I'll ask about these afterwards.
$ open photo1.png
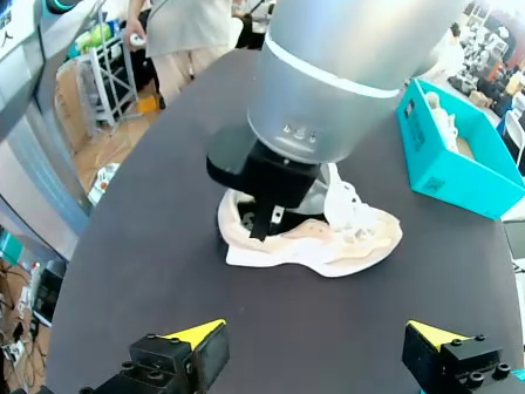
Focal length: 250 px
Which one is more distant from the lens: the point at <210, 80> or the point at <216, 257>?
The point at <210, 80>
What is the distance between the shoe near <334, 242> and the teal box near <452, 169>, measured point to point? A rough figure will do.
~32 cm
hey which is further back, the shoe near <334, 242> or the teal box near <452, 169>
The teal box
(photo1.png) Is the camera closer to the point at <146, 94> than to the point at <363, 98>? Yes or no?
No
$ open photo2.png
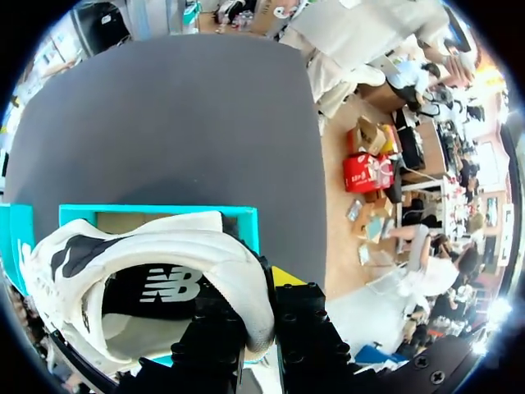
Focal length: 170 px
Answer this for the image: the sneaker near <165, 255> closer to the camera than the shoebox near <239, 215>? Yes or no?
Yes
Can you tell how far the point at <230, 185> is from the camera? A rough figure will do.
~38 cm
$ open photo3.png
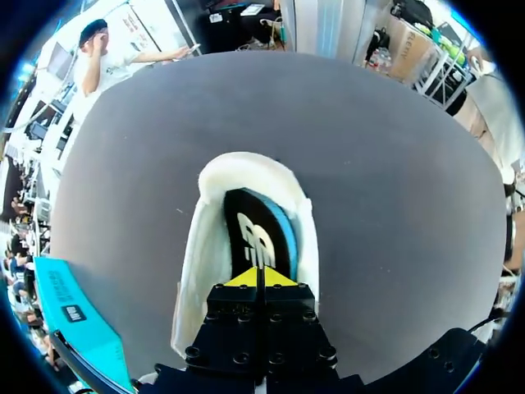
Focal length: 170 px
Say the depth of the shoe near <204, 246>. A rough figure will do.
~11 cm
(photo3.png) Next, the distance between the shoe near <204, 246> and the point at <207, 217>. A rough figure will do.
~2 cm
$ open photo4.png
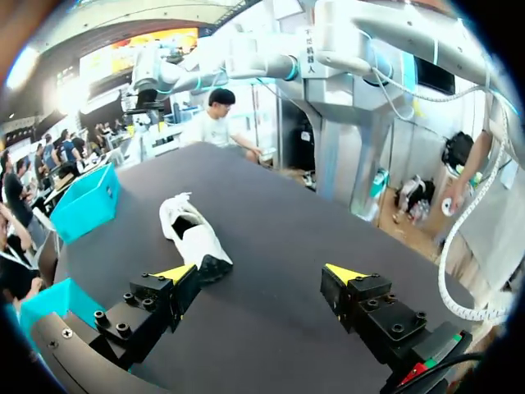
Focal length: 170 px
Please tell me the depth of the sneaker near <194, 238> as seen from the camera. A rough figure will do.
~25 cm
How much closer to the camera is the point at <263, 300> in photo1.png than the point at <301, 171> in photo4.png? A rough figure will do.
204 cm
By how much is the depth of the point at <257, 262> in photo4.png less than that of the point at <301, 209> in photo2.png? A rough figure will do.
8 cm
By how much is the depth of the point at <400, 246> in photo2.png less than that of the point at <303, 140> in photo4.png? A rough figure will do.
63 cm
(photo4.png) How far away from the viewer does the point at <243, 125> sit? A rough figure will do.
~294 cm
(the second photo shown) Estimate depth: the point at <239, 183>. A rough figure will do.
~39 cm
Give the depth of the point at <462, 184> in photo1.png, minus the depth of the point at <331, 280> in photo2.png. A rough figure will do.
-89 cm
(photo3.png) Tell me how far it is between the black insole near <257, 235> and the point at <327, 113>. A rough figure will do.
~20 cm
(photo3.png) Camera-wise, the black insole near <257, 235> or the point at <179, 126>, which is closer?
The black insole near <257, 235>
